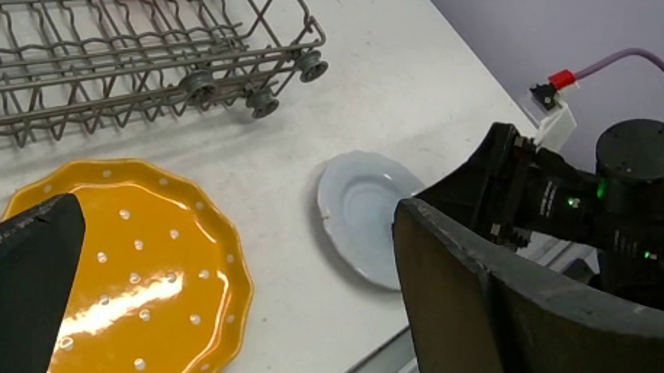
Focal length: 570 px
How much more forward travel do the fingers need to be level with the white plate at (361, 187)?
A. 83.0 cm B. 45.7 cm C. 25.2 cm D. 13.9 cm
C
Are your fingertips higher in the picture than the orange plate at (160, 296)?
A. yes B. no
A
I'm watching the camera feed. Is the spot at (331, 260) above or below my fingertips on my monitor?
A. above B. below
B
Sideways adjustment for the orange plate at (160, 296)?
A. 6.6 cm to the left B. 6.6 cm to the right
A
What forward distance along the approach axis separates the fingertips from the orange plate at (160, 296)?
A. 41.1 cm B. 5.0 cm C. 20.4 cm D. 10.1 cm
D
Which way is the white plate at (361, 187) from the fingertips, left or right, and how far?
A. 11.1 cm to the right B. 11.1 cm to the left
A
